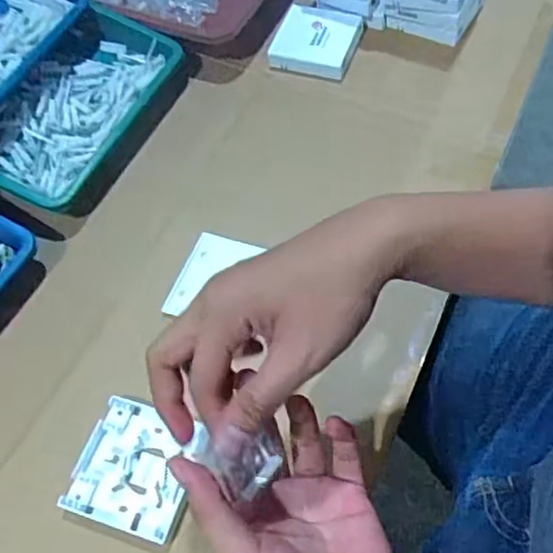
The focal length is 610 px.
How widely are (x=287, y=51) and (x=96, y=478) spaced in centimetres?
45.7

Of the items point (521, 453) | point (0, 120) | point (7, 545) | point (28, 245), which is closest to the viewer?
point (521, 453)

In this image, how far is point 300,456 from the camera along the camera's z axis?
378 mm

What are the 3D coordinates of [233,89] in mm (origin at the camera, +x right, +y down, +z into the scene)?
(-46, -205, 664)

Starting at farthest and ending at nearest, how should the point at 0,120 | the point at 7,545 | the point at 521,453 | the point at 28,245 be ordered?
the point at 0,120, the point at 28,245, the point at 7,545, the point at 521,453

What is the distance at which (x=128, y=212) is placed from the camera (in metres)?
0.598

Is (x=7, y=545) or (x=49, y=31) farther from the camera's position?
(x=49, y=31)

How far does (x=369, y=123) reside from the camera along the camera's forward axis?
0.624 m

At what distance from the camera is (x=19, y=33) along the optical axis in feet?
2.077

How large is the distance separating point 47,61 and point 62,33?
33 millimetres

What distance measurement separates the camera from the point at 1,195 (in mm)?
572

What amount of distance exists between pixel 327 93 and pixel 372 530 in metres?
0.453

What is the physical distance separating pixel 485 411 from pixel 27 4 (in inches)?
23.41

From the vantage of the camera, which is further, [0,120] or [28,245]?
[0,120]

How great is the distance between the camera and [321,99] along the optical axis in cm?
64.7

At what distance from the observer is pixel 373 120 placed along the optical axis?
624 millimetres

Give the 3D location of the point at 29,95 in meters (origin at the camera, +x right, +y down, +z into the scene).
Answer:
(-0.249, -0.185, 0.632)

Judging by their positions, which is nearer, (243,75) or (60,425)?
(60,425)

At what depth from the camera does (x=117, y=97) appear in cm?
63.6

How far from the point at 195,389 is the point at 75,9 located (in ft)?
1.625

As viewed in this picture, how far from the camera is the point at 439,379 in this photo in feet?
1.633

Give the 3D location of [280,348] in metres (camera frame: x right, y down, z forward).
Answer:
(0.002, 0.036, 0.308)

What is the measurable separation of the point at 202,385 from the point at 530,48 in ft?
1.921
